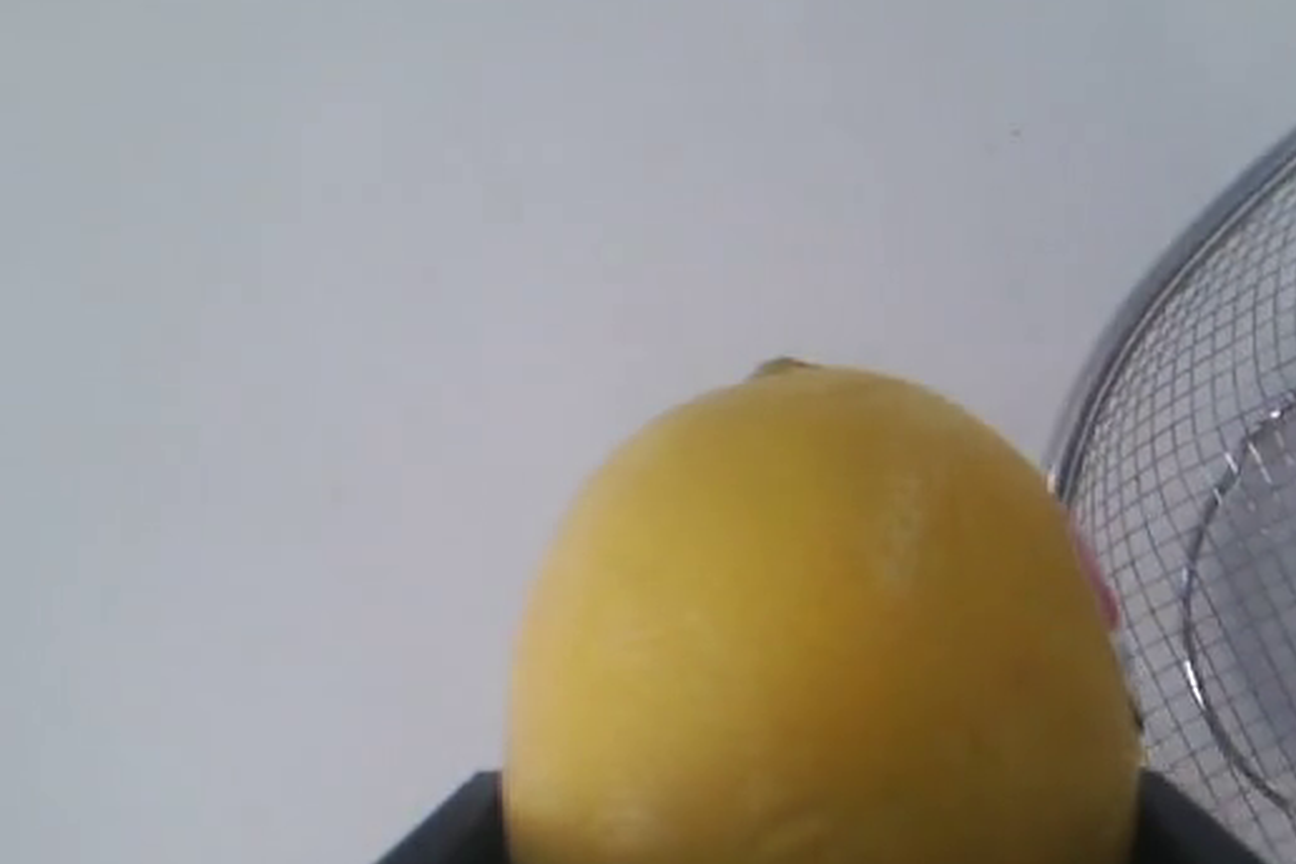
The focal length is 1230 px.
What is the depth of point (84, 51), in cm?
28.9
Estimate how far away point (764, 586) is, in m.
0.095
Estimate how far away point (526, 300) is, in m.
0.289
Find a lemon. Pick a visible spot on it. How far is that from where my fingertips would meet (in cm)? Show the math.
Where the fingertips would meet: at (816, 859), depth ≈ 12.0 cm
Lemon: at (822, 772), depth ≈ 9.1 cm
Ahead = object depth - fingertip depth = 9.1 - 12.0 = -2.9 cm
Right of the fingertips ≈ 0.0 cm
Down from the fingertips ≈ -1.4 cm
Total distance = √(ahead² + right² + down²) = √((-2.9)² + 0.0² + (-1.4)²) = 3.2 cm
